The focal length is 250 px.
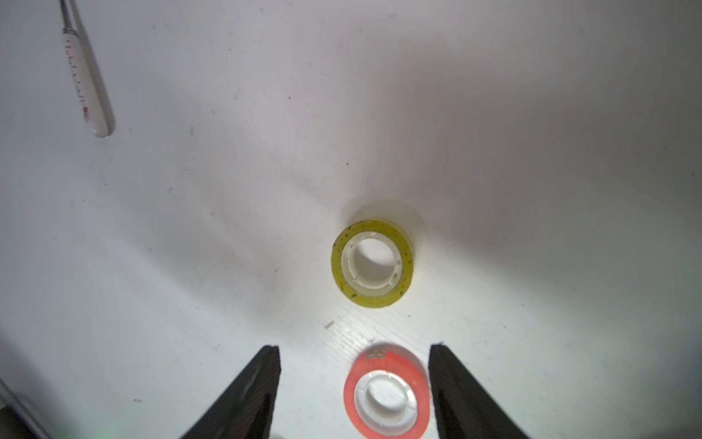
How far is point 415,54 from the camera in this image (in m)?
0.142

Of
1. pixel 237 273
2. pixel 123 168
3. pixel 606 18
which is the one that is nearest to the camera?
pixel 606 18

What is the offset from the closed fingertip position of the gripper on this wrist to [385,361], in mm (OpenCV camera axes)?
(21, 33, 57)

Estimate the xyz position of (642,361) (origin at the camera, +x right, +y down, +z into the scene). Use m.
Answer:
(0.147, 0.068, 0.124)

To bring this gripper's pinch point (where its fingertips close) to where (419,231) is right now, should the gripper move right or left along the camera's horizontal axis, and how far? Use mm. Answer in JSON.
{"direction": "right", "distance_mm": 40}

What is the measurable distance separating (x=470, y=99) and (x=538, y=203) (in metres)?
0.064

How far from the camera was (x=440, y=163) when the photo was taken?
14.2 centimetres

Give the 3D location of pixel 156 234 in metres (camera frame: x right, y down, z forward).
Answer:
(-0.158, 0.013, 0.200)

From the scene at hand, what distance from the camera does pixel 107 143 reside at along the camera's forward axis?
20.7cm

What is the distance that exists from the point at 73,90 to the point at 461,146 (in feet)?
1.051

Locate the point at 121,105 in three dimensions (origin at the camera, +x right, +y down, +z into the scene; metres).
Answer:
(-0.187, -0.085, 0.201)

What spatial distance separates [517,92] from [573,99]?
26 millimetres

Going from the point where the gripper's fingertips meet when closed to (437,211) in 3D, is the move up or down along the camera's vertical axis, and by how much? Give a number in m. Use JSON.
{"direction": "up", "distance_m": 0.054}

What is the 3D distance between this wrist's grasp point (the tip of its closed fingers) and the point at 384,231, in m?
0.063

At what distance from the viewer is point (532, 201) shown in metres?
0.132

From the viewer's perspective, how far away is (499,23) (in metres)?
0.131

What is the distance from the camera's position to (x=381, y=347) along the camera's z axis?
15.9 centimetres

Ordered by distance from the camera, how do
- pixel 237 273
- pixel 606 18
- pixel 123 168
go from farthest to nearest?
pixel 123 168 > pixel 237 273 > pixel 606 18

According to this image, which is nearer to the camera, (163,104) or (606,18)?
(606,18)

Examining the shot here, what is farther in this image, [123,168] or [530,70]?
[123,168]

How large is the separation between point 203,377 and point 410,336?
0.169 m

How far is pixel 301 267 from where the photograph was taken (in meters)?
0.169

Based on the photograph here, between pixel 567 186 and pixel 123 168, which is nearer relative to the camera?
pixel 567 186

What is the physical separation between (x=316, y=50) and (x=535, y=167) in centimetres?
14.3

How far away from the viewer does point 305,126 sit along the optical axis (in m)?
0.161

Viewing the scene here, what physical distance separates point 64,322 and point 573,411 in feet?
1.341

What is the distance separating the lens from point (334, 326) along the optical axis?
0.165m
